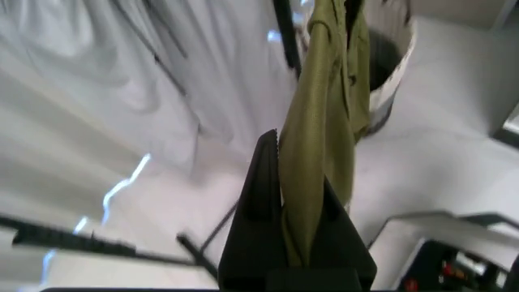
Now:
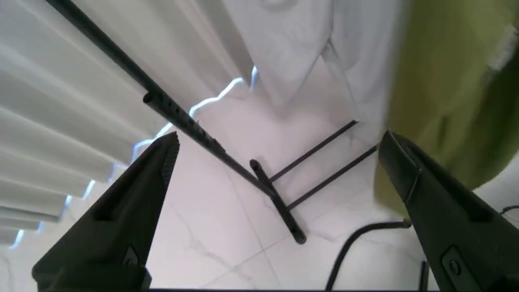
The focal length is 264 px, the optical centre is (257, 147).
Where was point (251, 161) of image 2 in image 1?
[178, 235]
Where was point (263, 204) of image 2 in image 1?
[199, 280]
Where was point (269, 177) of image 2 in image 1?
[199, 247]
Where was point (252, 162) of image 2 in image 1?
[179, 236]
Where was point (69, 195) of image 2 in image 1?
out of view
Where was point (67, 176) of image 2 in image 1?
out of view
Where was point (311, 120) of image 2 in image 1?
[225, 178]
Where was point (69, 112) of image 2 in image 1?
out of view
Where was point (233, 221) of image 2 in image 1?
out of view
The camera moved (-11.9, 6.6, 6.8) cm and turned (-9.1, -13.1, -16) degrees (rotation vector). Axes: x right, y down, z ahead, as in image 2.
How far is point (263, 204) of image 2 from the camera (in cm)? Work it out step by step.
Same point in image 1: (199, 280)
Lens distortion: small
With the camera's turn undone = (199, 280) rotated by (9.1, 13.1, 16) degrees = (236, 217)
Shift in x = 236 - 263 = -27 px
Pixels from centre = 236 - 257 = -21 px
Depth = (focal length · move right - pixels from centre · move ahead) / shift = (264 · (-11.9) - (-21) · 6.8) / (-27) = (-3141.6 - (-142.8)) / (-27) = -2998.8 / (-27) = 111.1 cm
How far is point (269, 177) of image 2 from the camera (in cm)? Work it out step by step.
Same point in image 1: (199, 247)
Lens distortion: small
With the camera's turn undone = (199, 247) rotated by (9.1, 13.1, 16) degrees = (243, 189)
Shift in x = 243 - 269 = -26 px
Pixels from centre = 243 - 257 = -14 px
Depth = (focal length · move right - pixels from centre · move ahead) / shift = (264 · (-11.9) - (-14) · 6.8) / (-26) = (-3141.6 - (-95.2)) / (-26) = -3046.4 / (-26) = 117.2 cm
